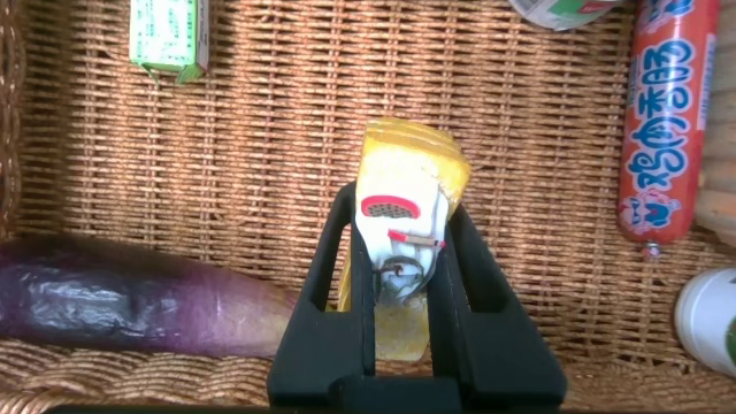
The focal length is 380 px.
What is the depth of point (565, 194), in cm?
18.7
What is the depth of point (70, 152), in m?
0.183
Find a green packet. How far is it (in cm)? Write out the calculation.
Position in the image: (169, 33)
Edges: (129, 41), (208, 41)
Apparent span = 208 − 129 = 79 px
True span ≈ 3.2 cm
Distance = focal length × true span / apparent span = 380 × 3.2 / 79 = 15.4 cm
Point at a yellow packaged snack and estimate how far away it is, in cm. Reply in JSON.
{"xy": [405, 197], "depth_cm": 8.6}
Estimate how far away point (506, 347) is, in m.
0.069
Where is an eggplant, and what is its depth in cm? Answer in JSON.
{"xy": [139, 305], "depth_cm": 14.6}
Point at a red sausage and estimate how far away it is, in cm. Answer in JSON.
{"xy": [661, 115], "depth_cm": 16.0}
